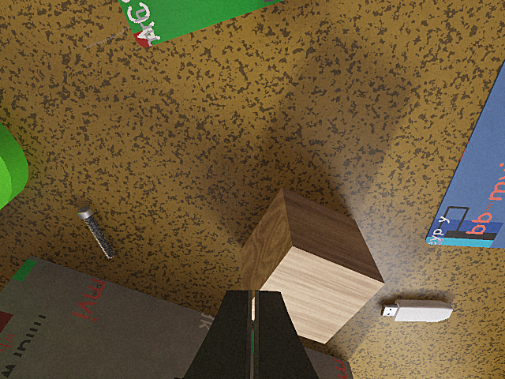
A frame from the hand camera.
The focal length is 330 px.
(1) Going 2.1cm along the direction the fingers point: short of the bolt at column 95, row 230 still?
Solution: yes
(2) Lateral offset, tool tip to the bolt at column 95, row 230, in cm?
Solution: left: 7cm
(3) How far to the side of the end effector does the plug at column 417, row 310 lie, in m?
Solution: right: 0.09m
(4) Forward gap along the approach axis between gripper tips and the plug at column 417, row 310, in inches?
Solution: about 2in
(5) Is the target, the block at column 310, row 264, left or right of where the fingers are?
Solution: right
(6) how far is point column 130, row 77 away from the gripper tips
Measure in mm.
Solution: about 88mm
